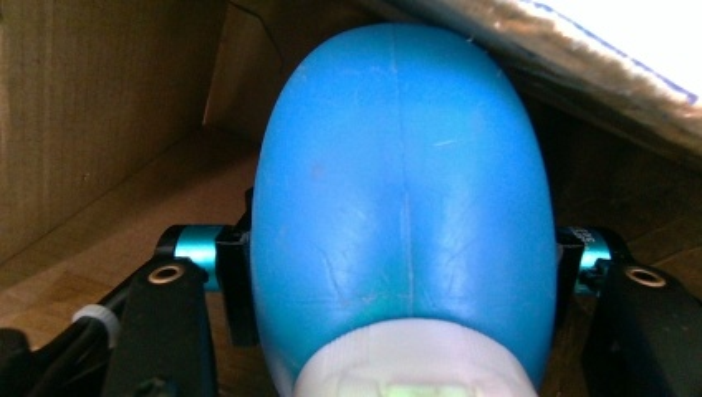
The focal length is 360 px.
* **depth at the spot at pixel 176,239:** 8.8 centimetres.
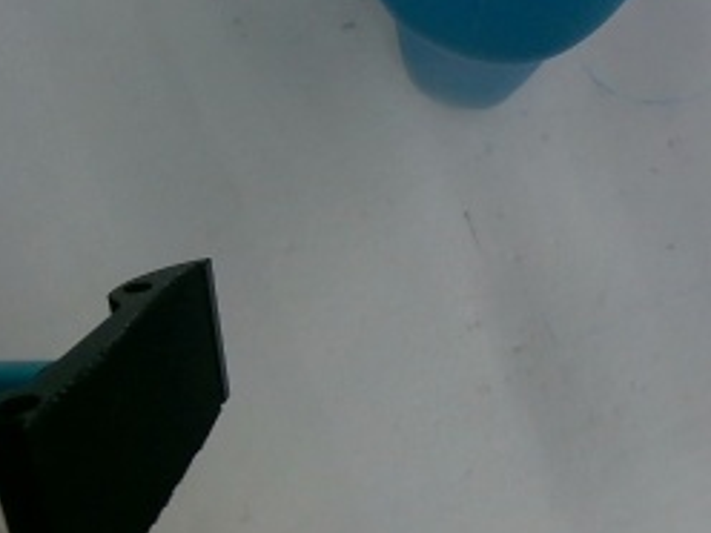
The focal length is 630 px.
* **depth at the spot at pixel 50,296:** 27.2 centimetres.
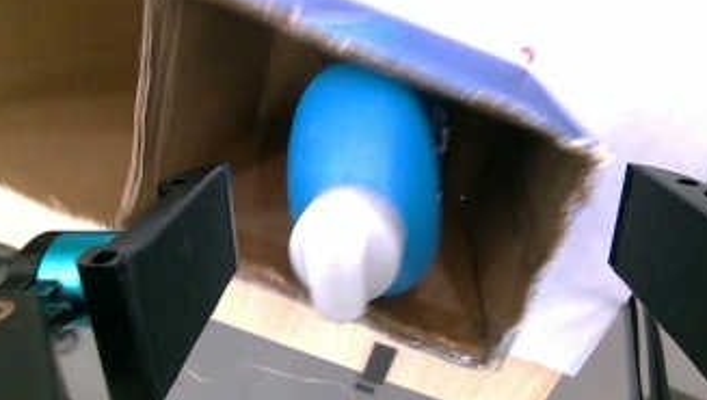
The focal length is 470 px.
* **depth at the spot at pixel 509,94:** 15.7 centimetres.
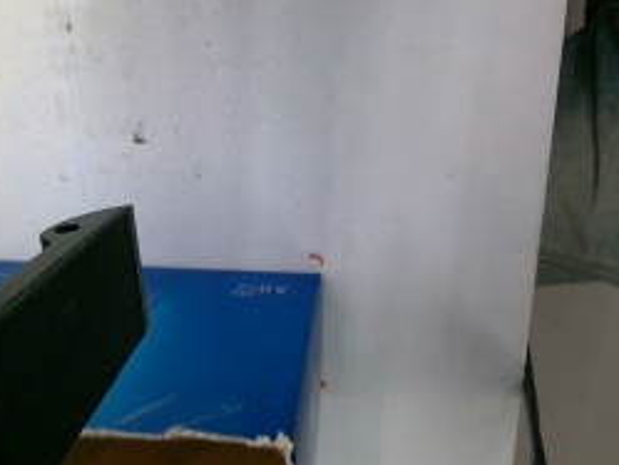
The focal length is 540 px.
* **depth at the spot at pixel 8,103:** 33.8 centimetres.
